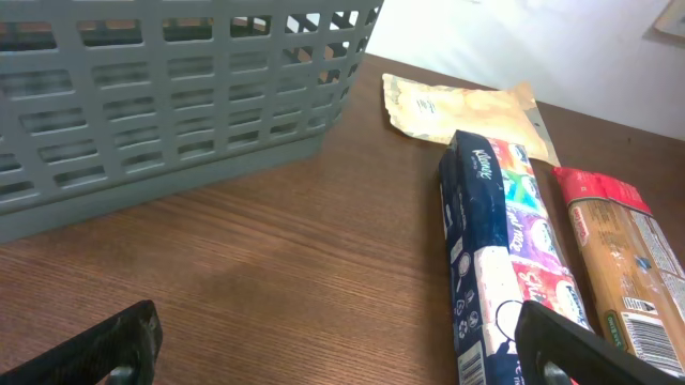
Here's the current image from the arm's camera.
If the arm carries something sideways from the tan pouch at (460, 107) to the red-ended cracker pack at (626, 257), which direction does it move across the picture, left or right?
Right
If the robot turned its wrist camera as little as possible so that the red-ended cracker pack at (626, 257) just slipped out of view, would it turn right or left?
Left
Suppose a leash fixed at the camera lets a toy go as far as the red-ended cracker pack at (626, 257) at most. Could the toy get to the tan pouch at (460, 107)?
No
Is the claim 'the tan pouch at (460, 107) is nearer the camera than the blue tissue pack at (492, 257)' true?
No
